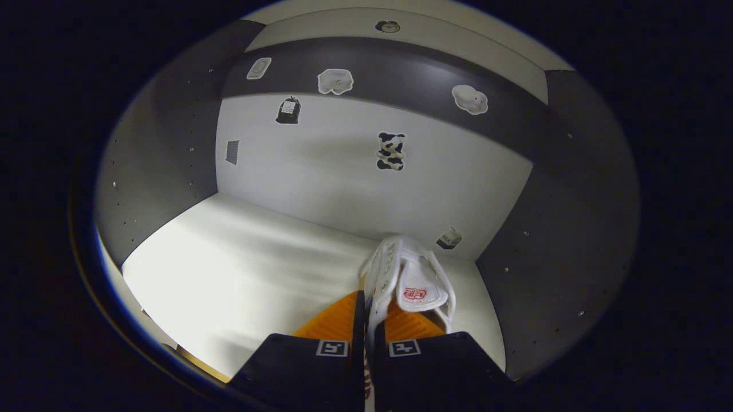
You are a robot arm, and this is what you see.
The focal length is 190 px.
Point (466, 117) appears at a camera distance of 17.2 cm.
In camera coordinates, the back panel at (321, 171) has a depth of 23.3 cm.
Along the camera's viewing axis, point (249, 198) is 27.0 cm out.
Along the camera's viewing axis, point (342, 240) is 26.2 cm out.
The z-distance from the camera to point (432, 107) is 17.4 cm.
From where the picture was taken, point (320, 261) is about 21.5 cm away.
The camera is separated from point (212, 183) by 24.9 cm.
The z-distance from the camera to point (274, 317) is 12.7 cm.
